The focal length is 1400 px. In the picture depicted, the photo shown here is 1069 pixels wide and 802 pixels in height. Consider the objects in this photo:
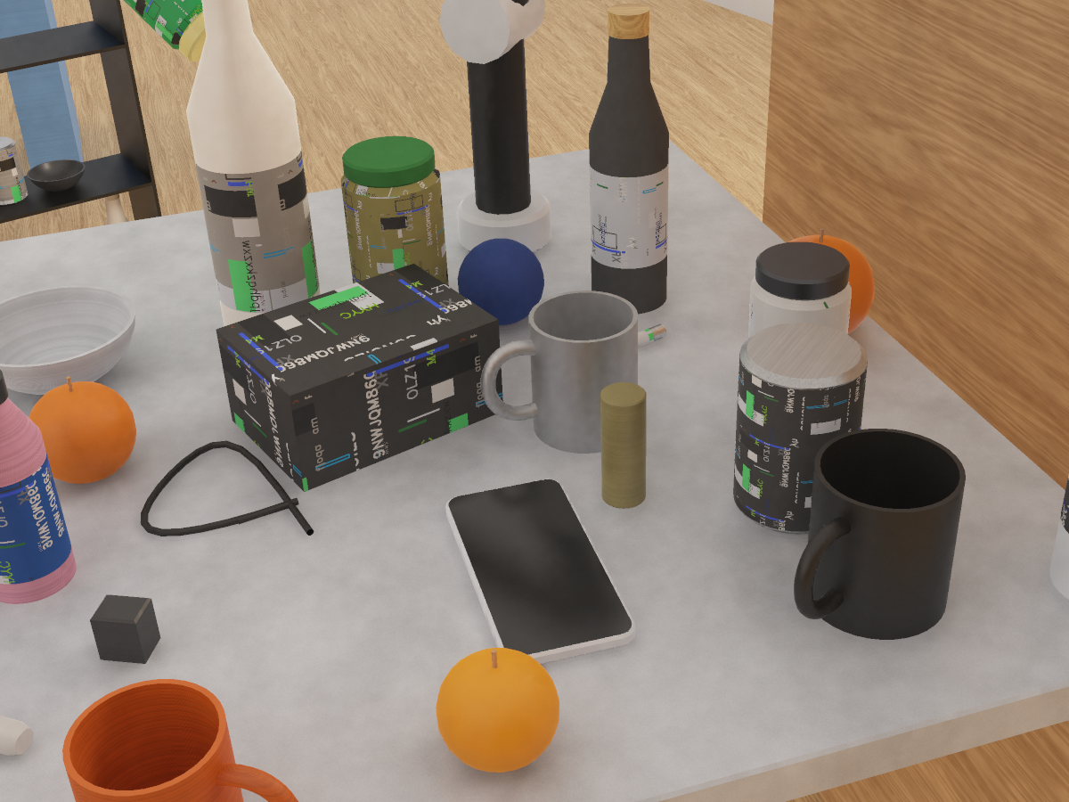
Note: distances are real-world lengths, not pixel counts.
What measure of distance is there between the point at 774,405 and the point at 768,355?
0.032 m

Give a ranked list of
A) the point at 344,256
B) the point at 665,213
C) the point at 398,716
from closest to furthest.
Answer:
the point at 398,716 → the point at 665,213 → the point at 344,256

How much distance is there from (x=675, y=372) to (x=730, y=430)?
0.281ft

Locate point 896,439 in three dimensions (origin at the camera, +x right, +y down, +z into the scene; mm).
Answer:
(204, 22, 785)

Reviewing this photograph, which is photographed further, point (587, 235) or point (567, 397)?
point (587, 235)

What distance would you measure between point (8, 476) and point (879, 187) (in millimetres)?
806

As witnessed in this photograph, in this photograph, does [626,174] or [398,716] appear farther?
[626,174]

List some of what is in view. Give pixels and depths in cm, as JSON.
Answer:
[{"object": "box", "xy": [358, 373], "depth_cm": 89.0}, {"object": "cylinder", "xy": [623, 445], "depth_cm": 85.1}]

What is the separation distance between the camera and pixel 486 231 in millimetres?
1171

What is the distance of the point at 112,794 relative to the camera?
0.587m

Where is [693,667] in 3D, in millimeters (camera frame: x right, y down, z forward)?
(86, 144, 752)

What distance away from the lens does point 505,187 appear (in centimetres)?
116.6

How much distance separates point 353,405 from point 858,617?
13.51 inches

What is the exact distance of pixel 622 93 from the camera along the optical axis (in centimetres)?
101.3

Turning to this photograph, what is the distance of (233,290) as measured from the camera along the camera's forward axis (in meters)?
1.028

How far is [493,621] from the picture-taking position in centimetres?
77.8

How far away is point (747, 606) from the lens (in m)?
0.793

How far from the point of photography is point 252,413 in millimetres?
939
